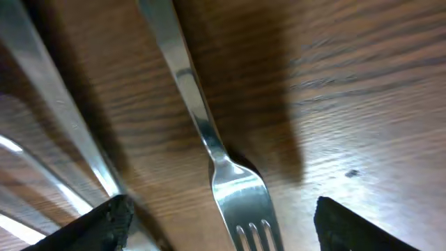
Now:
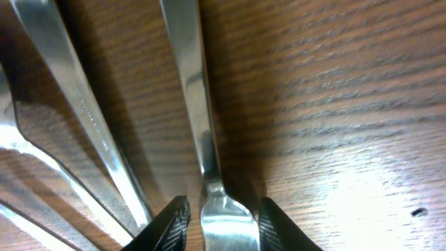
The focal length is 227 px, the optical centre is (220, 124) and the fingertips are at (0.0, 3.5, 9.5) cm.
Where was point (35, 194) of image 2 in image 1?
[2, 186]
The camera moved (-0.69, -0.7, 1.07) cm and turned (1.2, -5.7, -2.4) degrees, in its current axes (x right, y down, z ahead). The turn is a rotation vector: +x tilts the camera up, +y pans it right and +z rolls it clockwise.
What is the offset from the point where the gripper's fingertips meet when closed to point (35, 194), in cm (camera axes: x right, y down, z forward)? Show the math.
In image 1: (2, 186)
Lens distortion: small, but the parallax is too slight for a reliable depth
Estimated depth ≈ 12.2 cm
Right of the camera ≈ -10.1 cm
Down from the camera ≈ 3.8 cm
From the fingertips = (right, down, depth) - fingertips = (-10.1, 3.8, 12.2) - (0.0, 3.5, 9.5) = (-10.1, 0.3, 2.7) cm
Is that point where the fingertips would close? no
